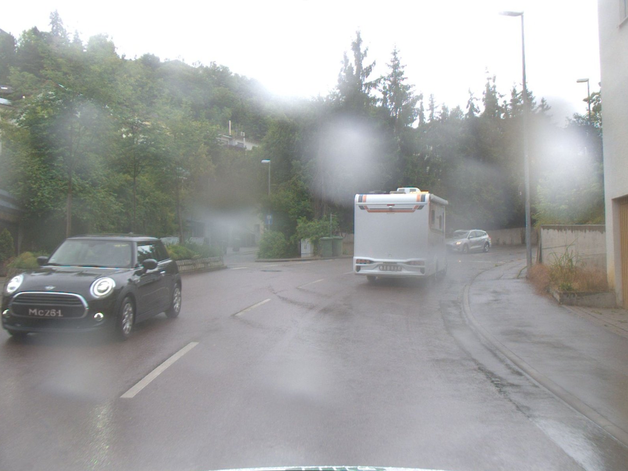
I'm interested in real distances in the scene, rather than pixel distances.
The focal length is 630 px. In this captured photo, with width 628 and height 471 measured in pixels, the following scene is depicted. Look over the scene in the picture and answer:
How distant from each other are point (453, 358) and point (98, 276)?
4849 millimetres

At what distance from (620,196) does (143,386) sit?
436 inches

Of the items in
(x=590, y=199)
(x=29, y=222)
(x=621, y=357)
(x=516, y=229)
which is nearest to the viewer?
(x=621, y=357)

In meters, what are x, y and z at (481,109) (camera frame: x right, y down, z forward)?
(13.95, -10.06, 53.24)

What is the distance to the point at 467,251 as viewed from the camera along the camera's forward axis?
39.9m

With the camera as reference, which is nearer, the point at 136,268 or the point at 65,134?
the point at 136,268

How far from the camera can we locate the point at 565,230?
1747 centimetres

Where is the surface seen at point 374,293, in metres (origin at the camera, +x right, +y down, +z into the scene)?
(1.68, 1.54, 17.78)

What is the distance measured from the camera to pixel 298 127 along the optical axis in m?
61.0

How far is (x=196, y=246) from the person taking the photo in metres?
23.3

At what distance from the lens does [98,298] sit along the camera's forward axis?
8.26 metres

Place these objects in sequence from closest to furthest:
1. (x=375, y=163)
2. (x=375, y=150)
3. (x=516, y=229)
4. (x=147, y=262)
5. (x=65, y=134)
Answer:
(x=147, y=262)
(x=65, y=134)
(x=375, y=163)
(x=375, y=150)
(x=516, y=229)

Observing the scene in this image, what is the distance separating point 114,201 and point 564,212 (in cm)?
2802

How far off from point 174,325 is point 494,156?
43846mm

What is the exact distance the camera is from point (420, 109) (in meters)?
43.5

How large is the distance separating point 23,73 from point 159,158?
5.09 m

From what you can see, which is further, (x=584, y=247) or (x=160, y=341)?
(x=584, y=247)

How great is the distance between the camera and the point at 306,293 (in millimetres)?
16073

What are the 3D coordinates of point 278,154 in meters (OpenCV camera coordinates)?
(-3.35, -7.27, 59.13)

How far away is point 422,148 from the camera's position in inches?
1892

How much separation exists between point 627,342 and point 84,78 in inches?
515

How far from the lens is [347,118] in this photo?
40744mm

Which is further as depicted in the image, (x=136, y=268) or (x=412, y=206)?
(x=412, y=206)
